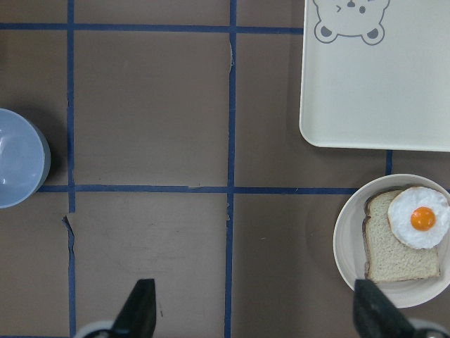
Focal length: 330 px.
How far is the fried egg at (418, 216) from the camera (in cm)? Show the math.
Real size ≈ 8.9 cm
Edge pixels: (418, 186), (418, 248)
Size in the image = 248 − 186 = 62 px
Distance from the camera = focal length × real size / size in the image = 330 × 8.9 / 62 = 47.4 cm
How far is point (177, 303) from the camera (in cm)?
50.1
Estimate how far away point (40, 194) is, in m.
0.491
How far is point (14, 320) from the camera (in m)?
0.499
